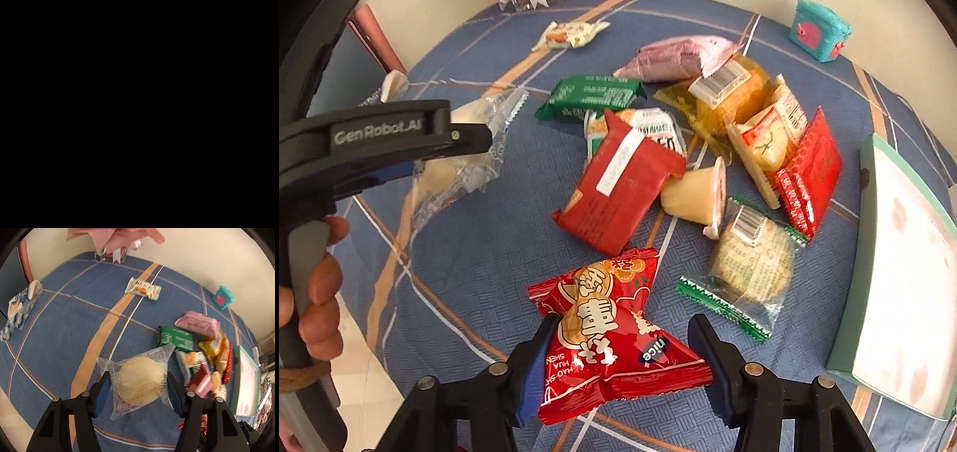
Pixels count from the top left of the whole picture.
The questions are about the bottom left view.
**I'm wondering how far the counter at (57,324) is from point (195,355). Answer in centimetres.**
29.5

**I'd like to know which is nearer the camera: point (111,326) or point (142,299).**
point (111,326)

**Estimate how far from the lens point (199,367) is. Answer in centimetres.**
17.2

**Find the real distance, not the image one, between point (140,318) and point (142,299). Answer in centimetres.**
6.5

**Give the depth of the counter at (57,324) relative to the camera. Answer in centimetres.**
17.8

**How far off is point (111,326) from point (199,367)? Answer in centimetres.**
18.7

